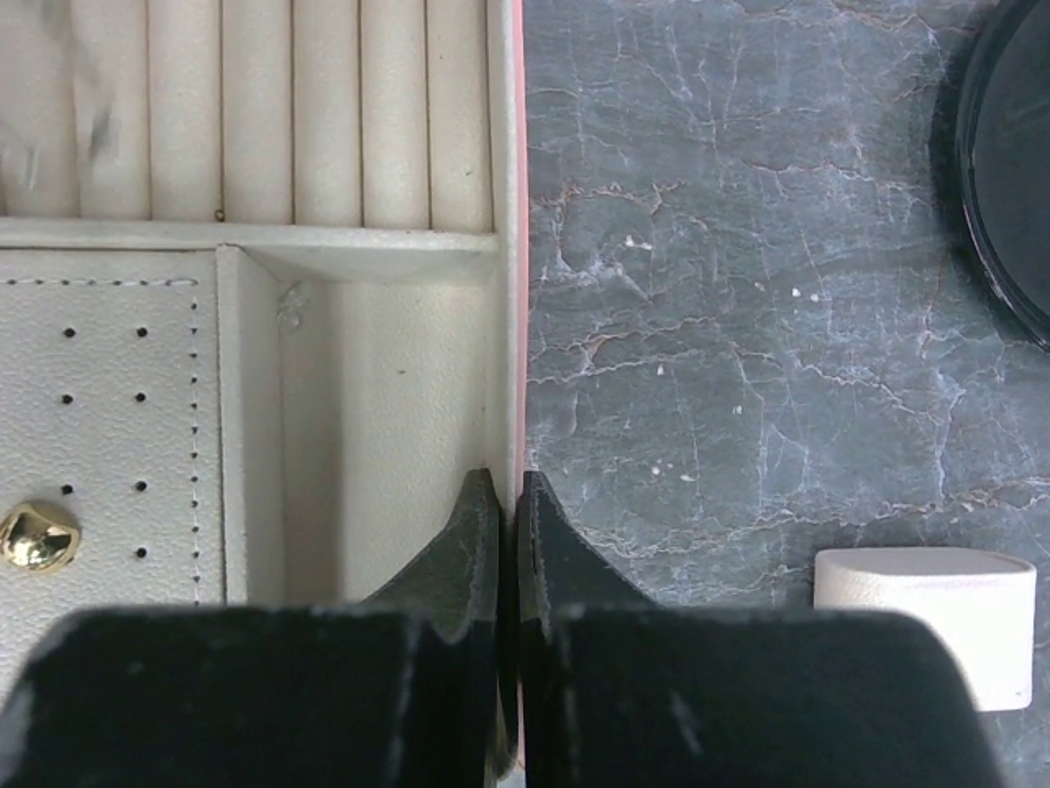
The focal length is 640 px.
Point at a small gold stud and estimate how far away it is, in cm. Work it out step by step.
Pixel: (38, 532)
Opposite edges: (40, 503), (40, 572)
Size in pixels = 572 - 503 = 69 px
Actual size ~ 1.2 cm
Depth = focal length * actual size / size in pixels = 640 * 1.2 / 69 = 11.1 cm
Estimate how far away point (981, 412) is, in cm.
23.1
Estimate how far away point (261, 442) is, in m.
0.127
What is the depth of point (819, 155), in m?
0.219
